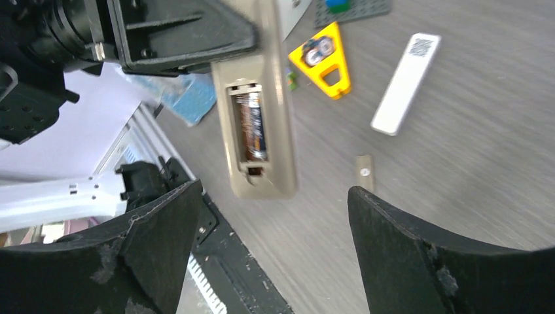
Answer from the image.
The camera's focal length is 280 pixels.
Prompt: Estimate the camera's range to the point at (x=132, y=155). I need it in centimeters. Number only.
Response: 70.3

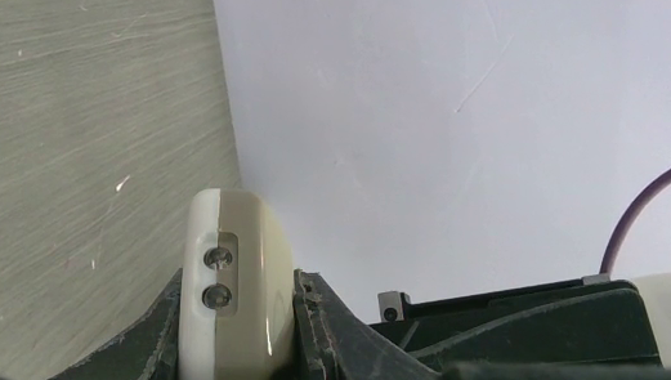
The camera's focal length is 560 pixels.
Prompt: Estimate the camera's range to the point at (x=299, y=3). I need it in centimeters. Number only.
Response: 76.3

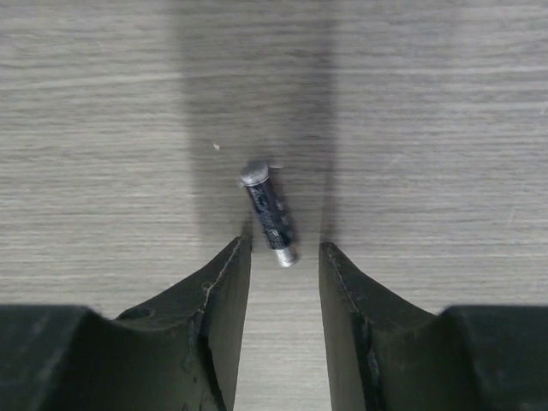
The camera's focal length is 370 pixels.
Prompt: Estimate the camera's range to the point at (x=211, y=333). I need it in centimeters. Number only.
Response: 7.4

